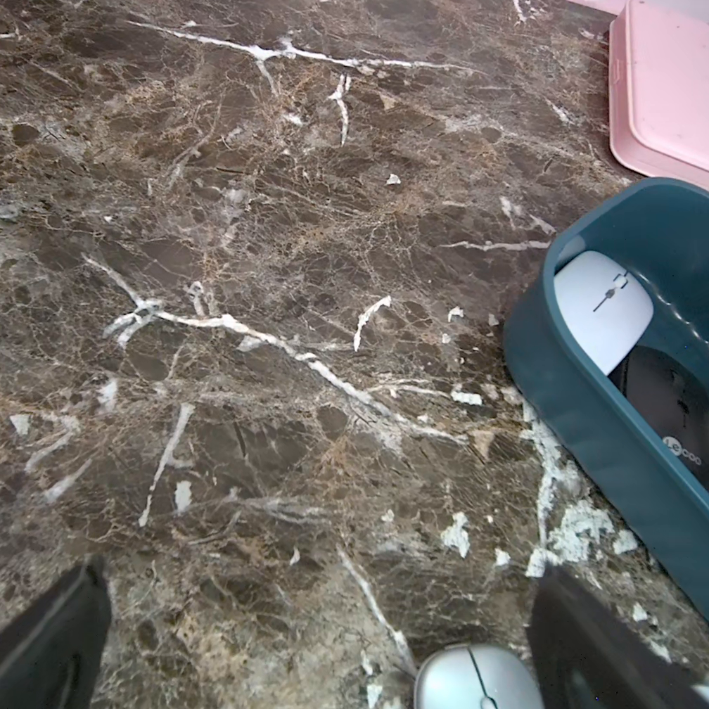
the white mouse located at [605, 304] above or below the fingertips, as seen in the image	Above
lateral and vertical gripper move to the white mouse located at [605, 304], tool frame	Right: 17 cm, then down: 3 cm
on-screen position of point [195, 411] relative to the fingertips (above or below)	Above
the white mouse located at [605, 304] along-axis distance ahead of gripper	19 cm
